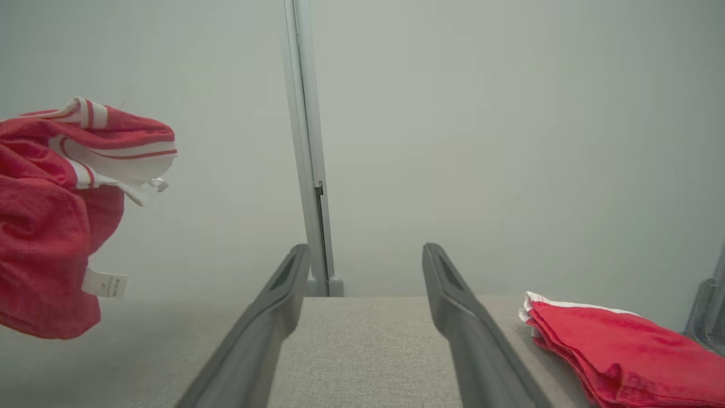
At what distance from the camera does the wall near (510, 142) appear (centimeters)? 61.4
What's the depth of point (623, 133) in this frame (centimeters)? 57.3
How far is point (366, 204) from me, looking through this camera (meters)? 0.697
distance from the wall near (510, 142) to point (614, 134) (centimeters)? 21.3
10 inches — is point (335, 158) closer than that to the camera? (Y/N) N
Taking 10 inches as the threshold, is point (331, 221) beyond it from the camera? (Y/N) Y
